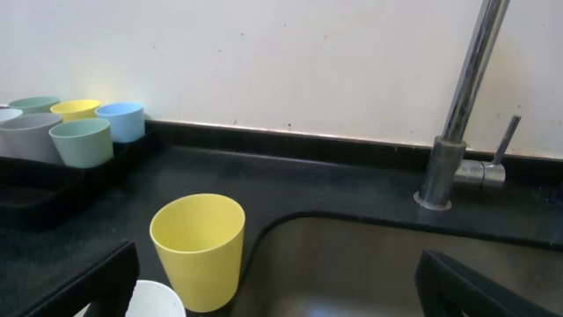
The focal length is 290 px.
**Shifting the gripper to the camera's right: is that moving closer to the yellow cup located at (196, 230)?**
no

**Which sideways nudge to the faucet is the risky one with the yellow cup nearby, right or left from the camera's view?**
left

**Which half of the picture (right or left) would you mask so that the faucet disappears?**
right

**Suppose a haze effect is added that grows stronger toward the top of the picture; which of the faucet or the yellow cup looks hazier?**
the faucet

